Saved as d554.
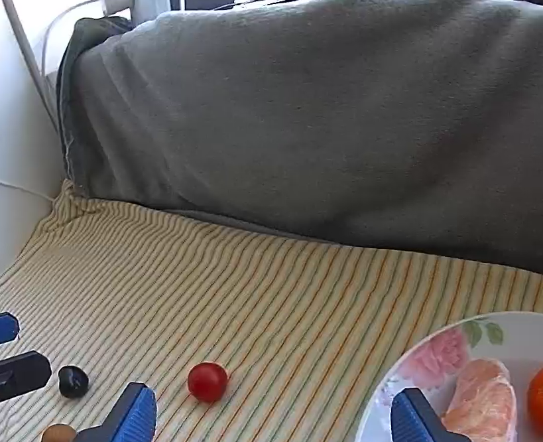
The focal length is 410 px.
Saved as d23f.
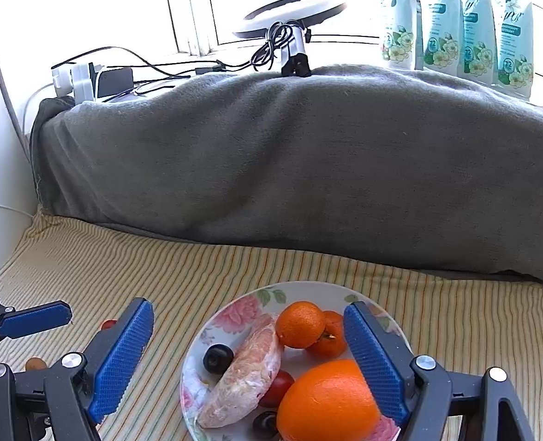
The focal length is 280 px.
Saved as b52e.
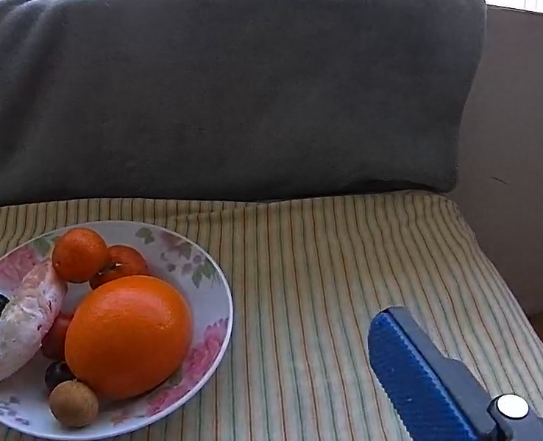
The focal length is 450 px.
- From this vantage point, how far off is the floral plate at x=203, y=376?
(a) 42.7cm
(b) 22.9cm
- (b)
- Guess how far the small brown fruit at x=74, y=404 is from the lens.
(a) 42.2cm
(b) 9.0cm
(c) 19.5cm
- (c)
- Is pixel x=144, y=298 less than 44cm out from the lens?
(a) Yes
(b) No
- (a)
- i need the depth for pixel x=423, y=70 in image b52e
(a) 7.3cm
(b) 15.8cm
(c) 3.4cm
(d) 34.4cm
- (d)
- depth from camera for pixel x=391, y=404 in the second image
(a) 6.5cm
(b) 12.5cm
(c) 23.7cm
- (a)
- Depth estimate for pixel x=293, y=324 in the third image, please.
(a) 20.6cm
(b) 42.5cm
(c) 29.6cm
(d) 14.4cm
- (c)
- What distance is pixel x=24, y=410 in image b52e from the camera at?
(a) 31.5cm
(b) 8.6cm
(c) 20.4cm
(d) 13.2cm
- (c)
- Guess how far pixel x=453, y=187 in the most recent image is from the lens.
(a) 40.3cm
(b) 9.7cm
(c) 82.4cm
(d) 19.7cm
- (a)
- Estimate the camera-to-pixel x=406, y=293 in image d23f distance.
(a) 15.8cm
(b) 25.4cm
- (b)
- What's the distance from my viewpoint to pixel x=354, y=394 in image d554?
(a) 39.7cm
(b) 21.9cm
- (b)
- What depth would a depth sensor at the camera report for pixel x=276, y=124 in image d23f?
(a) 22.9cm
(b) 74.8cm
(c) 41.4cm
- (a)
